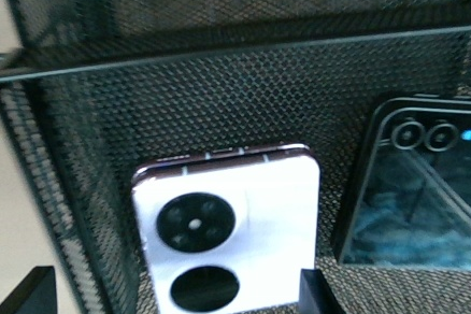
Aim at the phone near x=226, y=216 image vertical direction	Up.
